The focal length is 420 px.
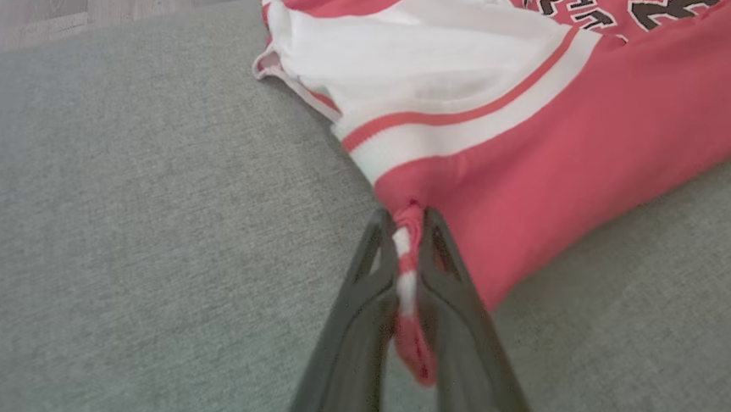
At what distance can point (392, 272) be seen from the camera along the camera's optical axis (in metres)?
0.08

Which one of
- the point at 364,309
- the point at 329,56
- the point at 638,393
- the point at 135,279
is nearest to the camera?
the point at 364,309

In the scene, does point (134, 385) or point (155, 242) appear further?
point (155, 242)

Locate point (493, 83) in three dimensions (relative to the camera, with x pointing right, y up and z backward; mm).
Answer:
(47, 45, -147)

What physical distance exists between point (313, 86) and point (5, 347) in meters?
0.13

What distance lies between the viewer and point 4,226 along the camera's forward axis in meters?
0.15

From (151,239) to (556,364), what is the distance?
0.14 m

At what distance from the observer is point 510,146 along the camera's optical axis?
132 millimetres

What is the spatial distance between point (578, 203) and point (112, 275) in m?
0.15

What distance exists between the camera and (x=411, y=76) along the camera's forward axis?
0.487ft

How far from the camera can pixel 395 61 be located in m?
0.16

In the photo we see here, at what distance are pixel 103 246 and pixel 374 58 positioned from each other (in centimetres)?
11.7

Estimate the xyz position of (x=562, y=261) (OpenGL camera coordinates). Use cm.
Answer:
(6.7, -1.9, -13.6)

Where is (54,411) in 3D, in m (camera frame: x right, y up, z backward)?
(-0.084, -0.055, -0.118)

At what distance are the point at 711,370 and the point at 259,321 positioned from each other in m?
0.14

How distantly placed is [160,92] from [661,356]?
0.731 feet

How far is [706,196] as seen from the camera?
0.15 meters

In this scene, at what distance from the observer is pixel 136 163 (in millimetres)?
169

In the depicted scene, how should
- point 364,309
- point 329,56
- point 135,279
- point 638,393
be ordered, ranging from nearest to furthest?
point 364,309 < point 638,393 < point 135,279 < point 329,56

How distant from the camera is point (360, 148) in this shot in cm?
11.9

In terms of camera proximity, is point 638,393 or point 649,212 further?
point 649,212

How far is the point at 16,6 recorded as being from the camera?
3.046ft

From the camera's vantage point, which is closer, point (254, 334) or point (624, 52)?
point (254, 334)
